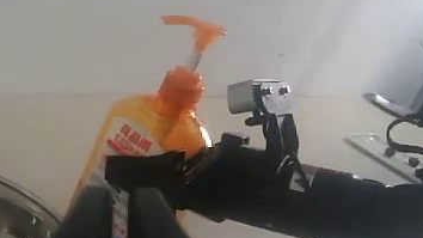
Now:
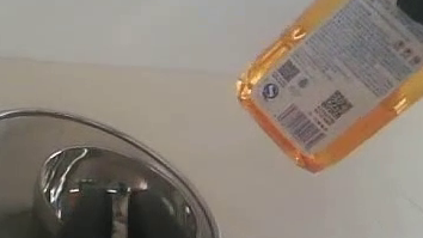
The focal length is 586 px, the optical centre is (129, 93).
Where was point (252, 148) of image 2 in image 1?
hidden
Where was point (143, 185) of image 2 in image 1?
[10, 225]
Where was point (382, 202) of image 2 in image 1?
hidden
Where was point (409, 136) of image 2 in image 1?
hidden
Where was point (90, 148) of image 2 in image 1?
out of view
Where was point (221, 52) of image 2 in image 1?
[99, 72]
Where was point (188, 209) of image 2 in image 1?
out of view
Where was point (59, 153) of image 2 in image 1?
out of view
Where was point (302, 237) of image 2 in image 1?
out of view
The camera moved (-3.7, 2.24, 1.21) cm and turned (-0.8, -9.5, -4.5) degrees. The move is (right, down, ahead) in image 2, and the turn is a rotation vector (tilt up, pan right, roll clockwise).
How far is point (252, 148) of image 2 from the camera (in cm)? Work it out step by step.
Same point in image 1: hidden, so can't triangulate
Depth by eye ≈ 83.6 cm
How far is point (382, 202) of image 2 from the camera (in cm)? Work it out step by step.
Same point in image 1: hidden, so can't triangulate
Depth by eye ≈ 84.3 cm
